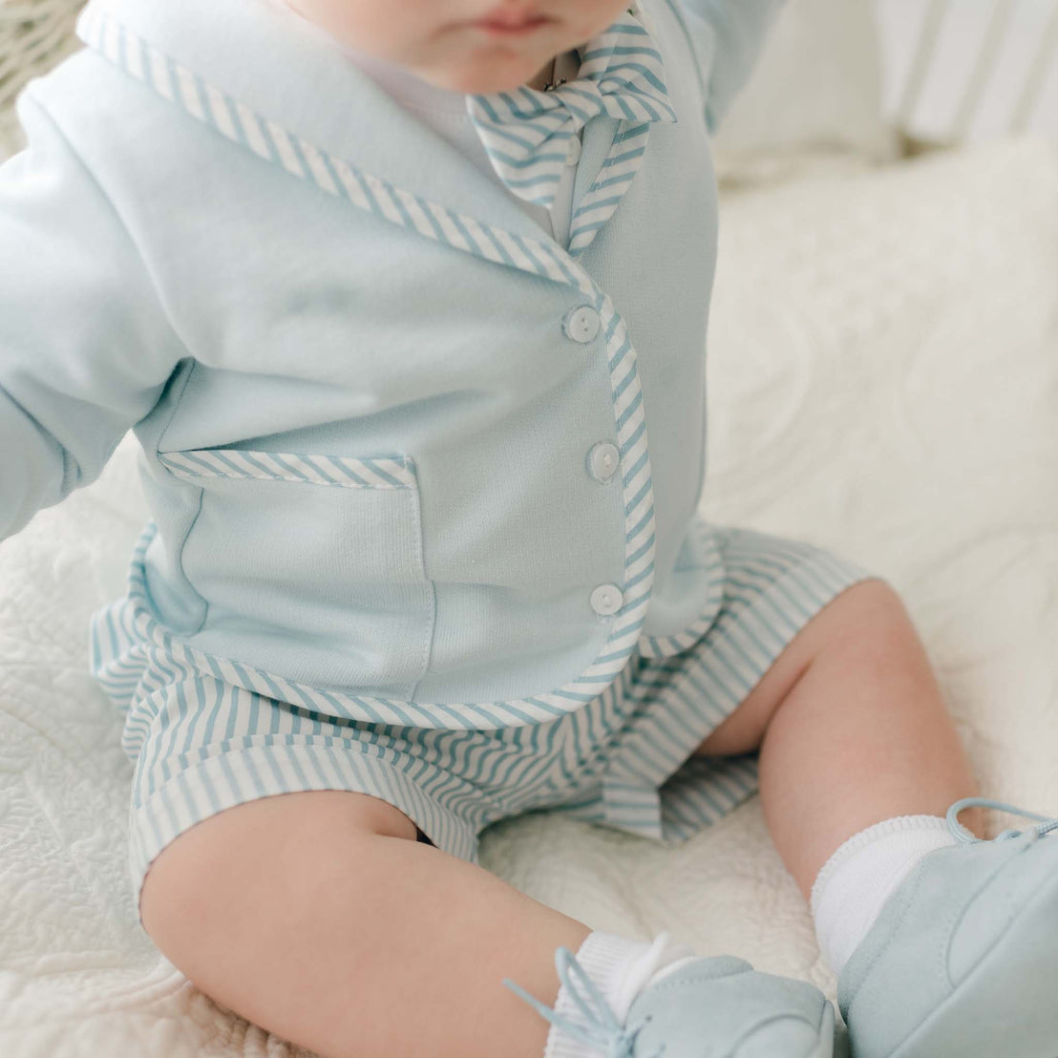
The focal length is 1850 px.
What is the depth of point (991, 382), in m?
0.812
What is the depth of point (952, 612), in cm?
69.9
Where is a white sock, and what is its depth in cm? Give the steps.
Position in the image: (869, 879)
Opposite edges: (818, 940), (922, 815)
Apparent size = sqrt((922 - 818)^2 + (940 - 815)^2) = 163 px
Real size: about 5.0 cm
Distance = focal length * real size / apparent size = 1850 * 5.0 / 163 = 56.7 cm
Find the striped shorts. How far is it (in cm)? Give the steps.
Position in the image: (493, 765)
Opposite edges: (134, 796), (874, 575)
Apparent size = sqrt((874 - 134)^2 + (796 - 575)^2) = 772 px
Real size: about 26.1 cm
Distance = focal length * real size / apparent size = 1850 * 26.1 / 772 = 62.5 cm
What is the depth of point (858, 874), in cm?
57.3
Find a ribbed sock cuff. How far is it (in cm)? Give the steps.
Position in the image: (868, 840)
Opposite edges: (812, 885), (941, 815)
Apparent size = sqrt((941 - 812)^2 + (885 - 815)^2) = 147 px
Real size: about 4.6 cm
Distance = focal length * real size / apparent size = 1850 * 4.6 / 147 = 57.9 cm
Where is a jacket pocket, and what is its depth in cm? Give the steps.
Position in the image: (311, 565)
Opposite edges: (158, 453), (425, 666)
Apparent size = sqrt((425 - 158)^2 + (666 - 453)^2) = 342 px
Real size: about 10.6 cm
Distance = focal length * real size / apparent size = 1850 * 10.6 / 342 = 57.3 cm
